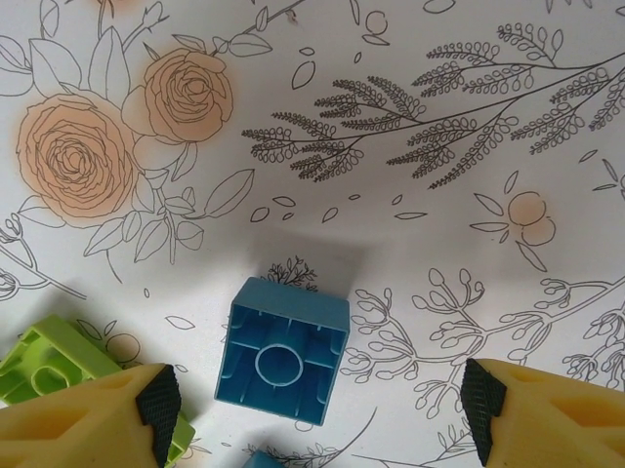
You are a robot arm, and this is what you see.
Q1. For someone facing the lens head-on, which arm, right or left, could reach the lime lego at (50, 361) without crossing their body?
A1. right

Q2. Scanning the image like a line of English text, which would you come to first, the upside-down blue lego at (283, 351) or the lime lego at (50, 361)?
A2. the lime lego

